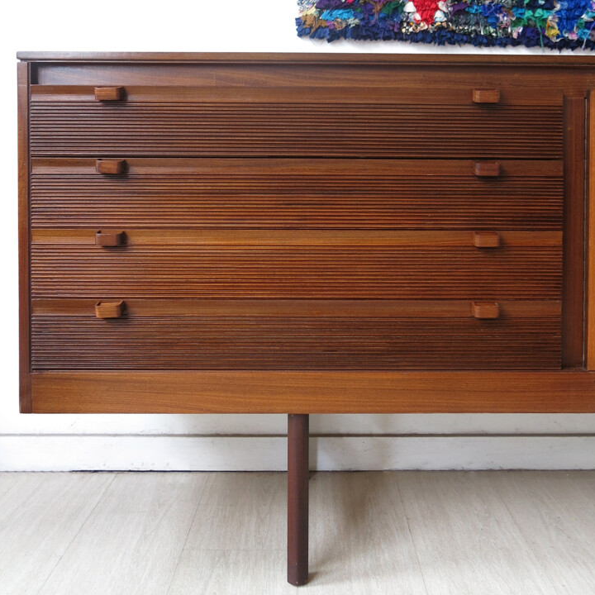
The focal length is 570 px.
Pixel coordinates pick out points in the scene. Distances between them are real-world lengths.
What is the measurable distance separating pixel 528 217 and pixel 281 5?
0.92 m

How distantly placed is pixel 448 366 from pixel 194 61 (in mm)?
754

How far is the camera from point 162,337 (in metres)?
1.10

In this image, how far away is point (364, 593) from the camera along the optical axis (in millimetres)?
1116

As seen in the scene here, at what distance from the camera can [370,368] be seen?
1.10m

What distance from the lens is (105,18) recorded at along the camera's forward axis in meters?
1.55

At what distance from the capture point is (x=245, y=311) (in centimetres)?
109

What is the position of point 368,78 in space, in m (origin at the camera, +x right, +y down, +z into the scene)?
(0.13, -0.41, 1.08)

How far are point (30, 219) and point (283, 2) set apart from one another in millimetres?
922

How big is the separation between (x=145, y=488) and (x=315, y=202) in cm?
96

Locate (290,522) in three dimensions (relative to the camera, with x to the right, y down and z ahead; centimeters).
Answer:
(-1, 45, 115)

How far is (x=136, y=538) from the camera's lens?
131 centimetres

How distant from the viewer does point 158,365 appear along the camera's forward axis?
110cm

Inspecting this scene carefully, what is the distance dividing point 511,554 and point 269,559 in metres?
0.52

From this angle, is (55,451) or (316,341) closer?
(316,341)

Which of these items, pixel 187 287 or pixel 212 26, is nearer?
pixel 187 287

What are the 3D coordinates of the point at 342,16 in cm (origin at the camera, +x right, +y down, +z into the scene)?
(12, -75, 151)

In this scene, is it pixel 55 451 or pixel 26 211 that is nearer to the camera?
pixel 26 211

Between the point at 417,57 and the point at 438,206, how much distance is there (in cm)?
28

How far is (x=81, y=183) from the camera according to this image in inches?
42.6

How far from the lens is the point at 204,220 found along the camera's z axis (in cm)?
108
